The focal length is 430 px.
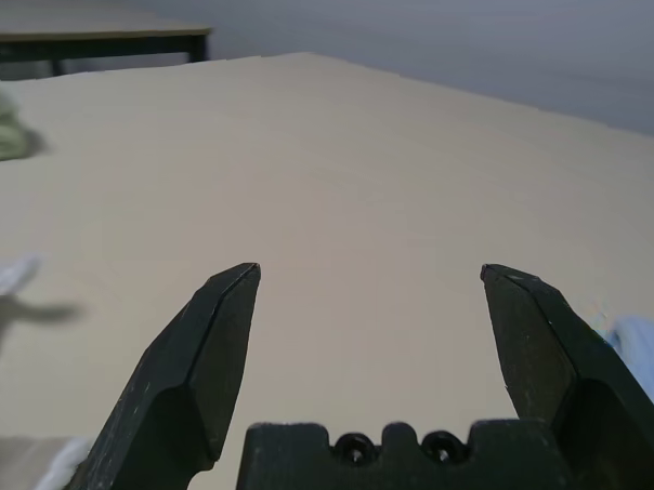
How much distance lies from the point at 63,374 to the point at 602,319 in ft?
1.100

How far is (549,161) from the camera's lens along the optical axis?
0.596 m

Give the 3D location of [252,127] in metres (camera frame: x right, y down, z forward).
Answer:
(-0.099, -0.157, 0.572)

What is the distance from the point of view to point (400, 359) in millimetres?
243

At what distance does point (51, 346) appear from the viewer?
22.0 cm

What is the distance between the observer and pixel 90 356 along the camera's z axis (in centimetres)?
21.8

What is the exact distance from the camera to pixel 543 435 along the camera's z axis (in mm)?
64

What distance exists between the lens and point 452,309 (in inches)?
11.32

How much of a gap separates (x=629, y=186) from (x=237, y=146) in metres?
0.496

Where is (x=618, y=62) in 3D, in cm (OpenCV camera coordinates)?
(53.4, -33.5, 77.7)

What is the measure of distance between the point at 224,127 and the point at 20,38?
797 mm

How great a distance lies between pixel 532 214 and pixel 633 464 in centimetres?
41.0

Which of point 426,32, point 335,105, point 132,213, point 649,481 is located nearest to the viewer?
point 649,481

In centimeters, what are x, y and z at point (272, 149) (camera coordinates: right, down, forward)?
(-6.4, -11.2, 50.7)

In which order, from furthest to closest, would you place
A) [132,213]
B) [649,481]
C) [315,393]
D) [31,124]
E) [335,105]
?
[335,105] → [31,124] → [132,213] → [315,393] → [649,481]

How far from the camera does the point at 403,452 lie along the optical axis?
63 millimetres

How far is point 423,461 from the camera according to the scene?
61mm

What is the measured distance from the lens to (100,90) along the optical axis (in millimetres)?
640

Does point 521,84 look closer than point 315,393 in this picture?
No

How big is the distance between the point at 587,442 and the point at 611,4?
3.090 ft

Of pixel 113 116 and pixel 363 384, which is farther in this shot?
pixel 113 116

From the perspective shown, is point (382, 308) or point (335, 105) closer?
point (382, 308)

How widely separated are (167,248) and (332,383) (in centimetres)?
16.2
